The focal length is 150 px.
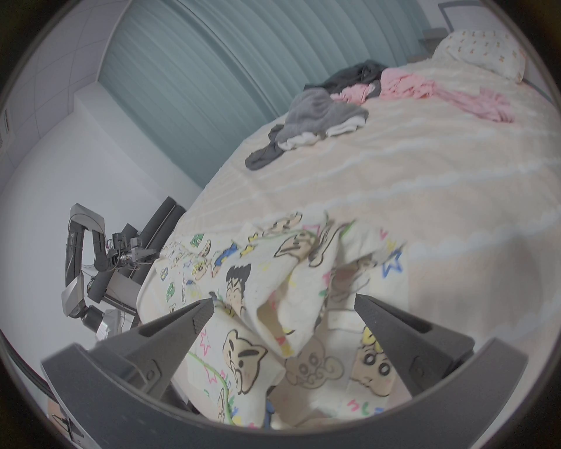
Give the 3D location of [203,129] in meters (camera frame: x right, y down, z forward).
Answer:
(-0.902, -1.123, 1.490)

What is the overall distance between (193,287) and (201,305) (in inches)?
6.62

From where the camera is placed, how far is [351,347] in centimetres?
8.1

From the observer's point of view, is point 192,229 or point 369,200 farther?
point 192,229

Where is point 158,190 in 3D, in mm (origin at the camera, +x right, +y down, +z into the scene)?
(-1684, -477, 1724)

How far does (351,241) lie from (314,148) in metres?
0.270

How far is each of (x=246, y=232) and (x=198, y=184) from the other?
8.068ft

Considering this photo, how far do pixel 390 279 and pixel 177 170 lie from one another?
259.0 centimetres

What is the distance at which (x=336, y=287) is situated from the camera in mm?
115

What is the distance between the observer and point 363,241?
110 millimetres

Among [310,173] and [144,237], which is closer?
[310,173]

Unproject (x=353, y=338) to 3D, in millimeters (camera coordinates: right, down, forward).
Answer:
(51, 79, 84)

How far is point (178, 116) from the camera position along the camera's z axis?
134.2 cm

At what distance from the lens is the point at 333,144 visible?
266mm

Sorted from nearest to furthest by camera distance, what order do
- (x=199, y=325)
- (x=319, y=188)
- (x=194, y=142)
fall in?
(x=199, y=325) < (x=319, y=188) < (x=194, y=142)

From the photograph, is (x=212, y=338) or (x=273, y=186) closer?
(x=212, y=338)

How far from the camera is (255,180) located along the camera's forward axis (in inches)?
15.24

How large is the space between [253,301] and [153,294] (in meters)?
0.467

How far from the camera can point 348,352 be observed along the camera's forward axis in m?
0.079

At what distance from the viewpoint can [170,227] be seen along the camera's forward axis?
1813 millimetres

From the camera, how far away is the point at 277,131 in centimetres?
44.1

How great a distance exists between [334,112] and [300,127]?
0.087m

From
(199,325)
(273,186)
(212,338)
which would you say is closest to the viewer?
(199,325)
